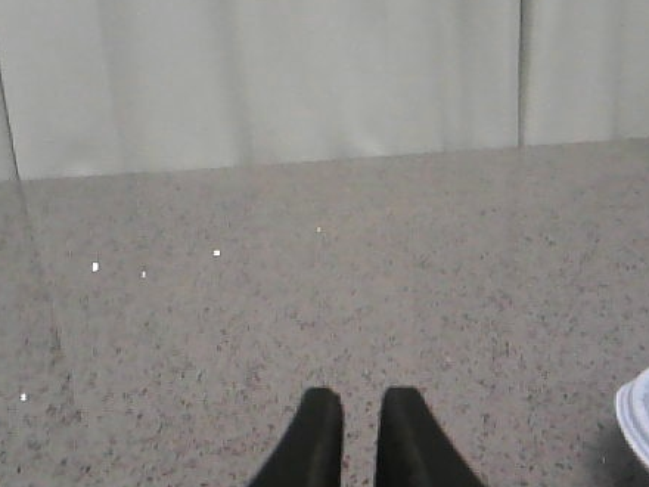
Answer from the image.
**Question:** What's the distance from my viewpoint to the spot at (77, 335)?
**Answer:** roughly 15.0 in

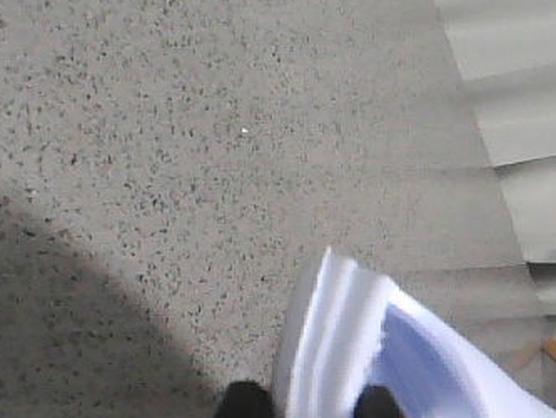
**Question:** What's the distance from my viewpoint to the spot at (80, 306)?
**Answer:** roughly 10.0 in

